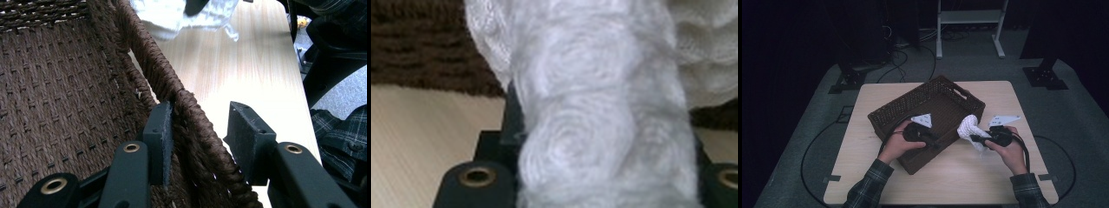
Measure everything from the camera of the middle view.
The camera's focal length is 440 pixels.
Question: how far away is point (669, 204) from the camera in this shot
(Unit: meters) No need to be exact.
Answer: Its depth is about 0.06 m.

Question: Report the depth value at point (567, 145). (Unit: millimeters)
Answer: It's 64 mm away.

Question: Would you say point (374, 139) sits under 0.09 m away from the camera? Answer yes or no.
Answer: no

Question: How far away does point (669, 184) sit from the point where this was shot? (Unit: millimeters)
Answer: Maybe 65 mm.

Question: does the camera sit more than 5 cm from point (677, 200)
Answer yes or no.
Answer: yes

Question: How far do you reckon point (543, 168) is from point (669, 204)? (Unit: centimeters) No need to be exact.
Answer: 2 cm

